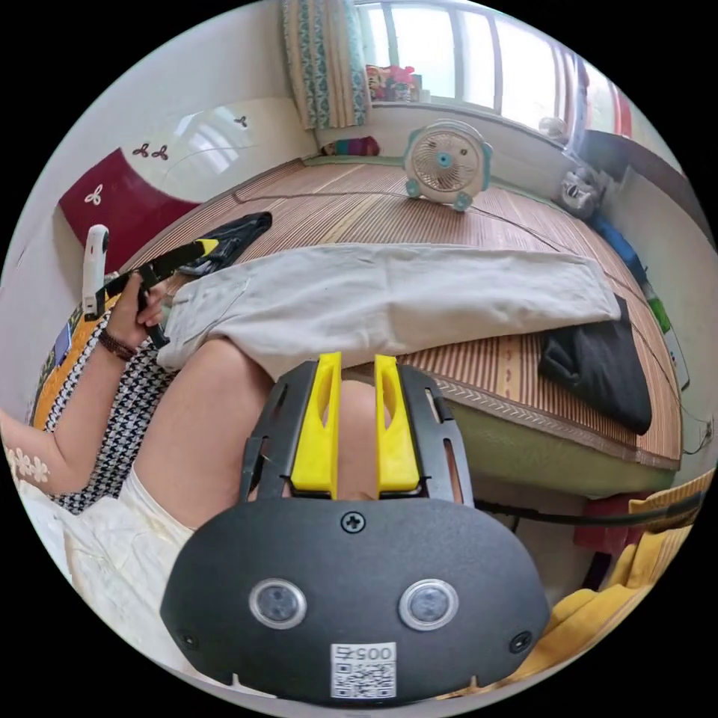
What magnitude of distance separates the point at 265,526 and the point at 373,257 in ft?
1.39

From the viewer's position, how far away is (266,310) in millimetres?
323

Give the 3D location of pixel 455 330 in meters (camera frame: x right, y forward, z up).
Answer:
(0.142, 0.295, 0.048)

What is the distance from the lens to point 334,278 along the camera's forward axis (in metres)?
0.37

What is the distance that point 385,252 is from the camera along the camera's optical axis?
0.38 meters

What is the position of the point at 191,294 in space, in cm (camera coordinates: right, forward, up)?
(-38.0, 36.7, 15.3)

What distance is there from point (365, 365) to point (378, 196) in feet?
2.15

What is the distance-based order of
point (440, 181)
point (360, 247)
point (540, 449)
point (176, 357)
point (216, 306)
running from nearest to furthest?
point (540, 449) < point (176, 357) < point (216, 306) < point (360, 247) < point (440, 181)

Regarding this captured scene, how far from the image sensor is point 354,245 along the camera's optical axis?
1.302ft

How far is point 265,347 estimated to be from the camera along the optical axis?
0.28 metres

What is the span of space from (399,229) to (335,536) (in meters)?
0.58

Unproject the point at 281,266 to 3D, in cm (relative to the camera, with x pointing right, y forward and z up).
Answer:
(-16.4, 39.1, 19.8)

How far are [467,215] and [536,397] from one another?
586 mm

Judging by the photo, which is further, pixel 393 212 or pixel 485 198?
pixel 485 198

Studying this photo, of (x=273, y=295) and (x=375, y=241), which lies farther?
(x=375, y=241)

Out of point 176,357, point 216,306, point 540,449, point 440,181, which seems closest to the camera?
point 540,449

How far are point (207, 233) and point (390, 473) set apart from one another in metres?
0.82

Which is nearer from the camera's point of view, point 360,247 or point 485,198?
point 360,247

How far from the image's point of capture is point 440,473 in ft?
0.20

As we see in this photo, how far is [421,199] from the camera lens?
0.58 meters

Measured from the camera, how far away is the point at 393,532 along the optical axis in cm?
4.2

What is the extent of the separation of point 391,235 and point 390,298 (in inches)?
9.92

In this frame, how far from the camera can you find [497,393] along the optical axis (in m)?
0.26
